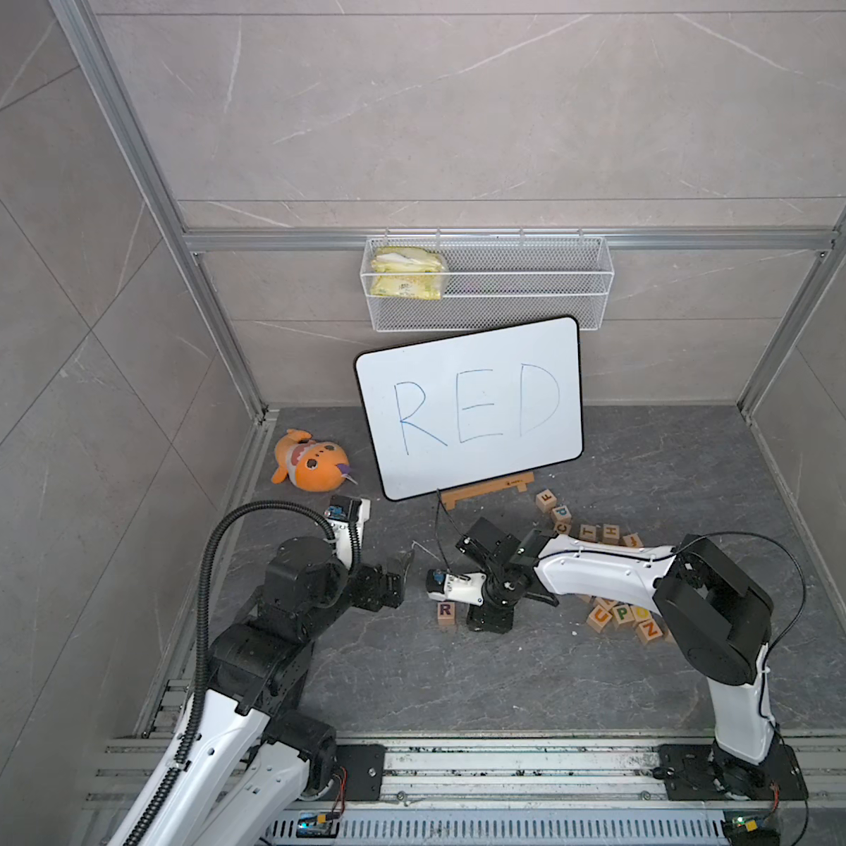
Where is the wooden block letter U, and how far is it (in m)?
(599, 617), 0.875 m
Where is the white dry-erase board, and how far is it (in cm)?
(452, 412), 95.3 cm
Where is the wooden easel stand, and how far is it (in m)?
(522, 482), 1.040 m
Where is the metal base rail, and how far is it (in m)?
(376, 782), 0.745 m
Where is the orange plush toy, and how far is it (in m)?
(316, 466), 1.012 m
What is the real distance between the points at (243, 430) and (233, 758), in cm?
92.0
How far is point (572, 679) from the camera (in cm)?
83.9
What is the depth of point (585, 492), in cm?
108.2
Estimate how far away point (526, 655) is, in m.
0.866
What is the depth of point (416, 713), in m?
0.807
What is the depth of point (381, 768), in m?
0.756
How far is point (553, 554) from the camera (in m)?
0.630
